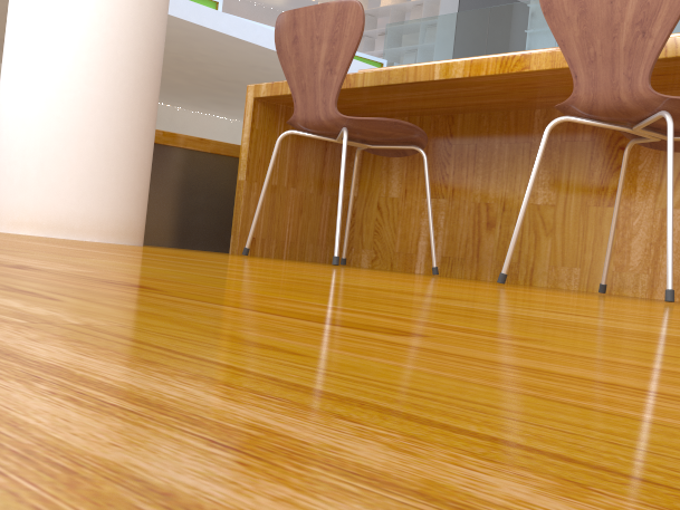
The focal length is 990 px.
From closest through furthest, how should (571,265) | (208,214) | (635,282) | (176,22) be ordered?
(635,282) → (571,265) → (208,214) → (176,22)

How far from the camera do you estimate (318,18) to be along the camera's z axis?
265 centimetres

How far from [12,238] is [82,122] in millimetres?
1054

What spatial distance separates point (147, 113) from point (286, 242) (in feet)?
3.10

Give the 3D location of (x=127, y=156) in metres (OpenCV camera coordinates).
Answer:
(-0.58, -0.27, 2.75)

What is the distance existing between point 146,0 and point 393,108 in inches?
38.0

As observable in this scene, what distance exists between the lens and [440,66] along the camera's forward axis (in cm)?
277

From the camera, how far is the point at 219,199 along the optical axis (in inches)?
147

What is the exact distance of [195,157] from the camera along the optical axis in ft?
12.0

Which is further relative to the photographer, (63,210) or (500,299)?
(63,210)

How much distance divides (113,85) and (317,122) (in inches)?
21.8

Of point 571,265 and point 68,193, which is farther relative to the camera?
point 571,265

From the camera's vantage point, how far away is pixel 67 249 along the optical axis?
115 centimetres

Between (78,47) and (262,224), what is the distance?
42.3 inches

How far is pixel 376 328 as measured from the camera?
31 cm

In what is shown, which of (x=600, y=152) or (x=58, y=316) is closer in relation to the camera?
(x=58, y=316)

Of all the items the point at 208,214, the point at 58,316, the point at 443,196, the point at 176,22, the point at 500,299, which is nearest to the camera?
the point at 58,316

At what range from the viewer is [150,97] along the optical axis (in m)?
2.81

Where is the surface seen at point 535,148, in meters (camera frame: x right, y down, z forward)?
(0.61, -0.33, 3.06)

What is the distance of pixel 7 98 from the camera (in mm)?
2719

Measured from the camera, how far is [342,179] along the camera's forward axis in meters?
2.56

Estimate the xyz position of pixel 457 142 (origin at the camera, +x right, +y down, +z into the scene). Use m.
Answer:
(0.40, -0.38, 3.33)

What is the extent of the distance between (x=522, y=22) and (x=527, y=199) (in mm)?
9430
